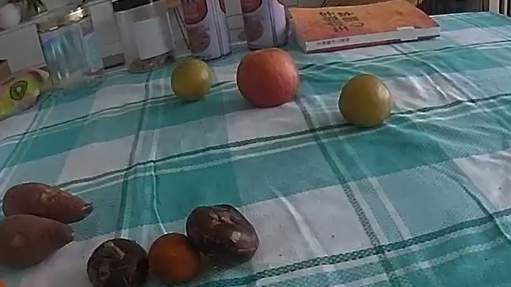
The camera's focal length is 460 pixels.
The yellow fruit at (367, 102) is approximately 5 centimeters in width.
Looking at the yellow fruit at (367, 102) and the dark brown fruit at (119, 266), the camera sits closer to the dark brown fruit.
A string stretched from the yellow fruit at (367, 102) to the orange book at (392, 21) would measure 31 centimeters.
